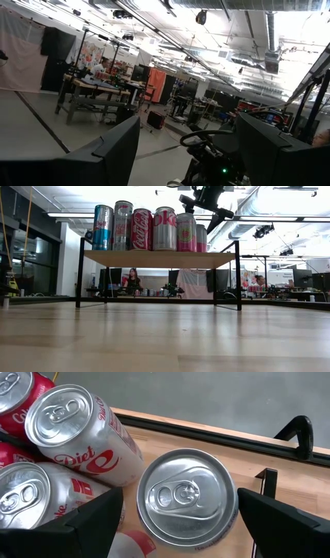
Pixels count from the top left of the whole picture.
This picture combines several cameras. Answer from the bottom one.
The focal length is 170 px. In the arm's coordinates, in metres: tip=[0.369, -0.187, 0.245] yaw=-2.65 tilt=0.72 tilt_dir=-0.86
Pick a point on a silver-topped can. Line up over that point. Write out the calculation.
Silver-topped can: pixel (186, 498)
Spot straight below the gripper: (184, 494)
Offset right in the picture ~ 0.001 m
Offset up in the picture ~ -0.004 m
Picture right, in the arm's axes = (cos(yaw), sin(yaw)) = (cos(-2.65), sin(-2.65)) = (-0.882, -0.472)
Picture up, in the arm's axes = (-sin(yaw), cos(yaw)) = (0.472, -0.882)
Move = offset right * picture right + offset up * picture up = 0.001 * (-0.882, -0.472) + (-0.004) * (0.472, -0.882) = (-0.003, 0.003) m
New position = tip + move = (0.369, -0.187) + (-0.003, 0.003) = (0.366, -0.184) m
Distance to move = sqrt((-0.003)**2 + 0.003**2) = 0.004 m
Lined up before the move (within 0.02 m)? 0.004 < 0.02, so yes
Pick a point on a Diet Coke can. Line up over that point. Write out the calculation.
Diet Coke can: pixel (85, 436)
Spot straight below the gripper: (184, 494)
Offset right in the picture ~ -0.068 m
Offset up in the picture ~ 0.040 m
Picture right, in the arm's axes = (cos(yaw), sin(yaw)) = (cos(-2.65), sin(-2.65)) = (-0.882, -0.472)
Picture up, in the arm's axes = (-sin(yaw), cos(yaw)) = (0.472, -0.882)
Move = offset right * picture right + offset up * picture up = -0.068 * (-0.882, -0.472) + 0.040 * (0.472, -0.882) = (0.079, -0.003) m
New position = tip + move = (0.369, -0.187) + (0.079, -0.003) = (0.448, -0.190) m
Distance to move = sqrt(0.079**2 + (-0.003)**2) = 0.079 m
Lined up before the move (within 0.02 m)? 0.079 >= 0.02, so no
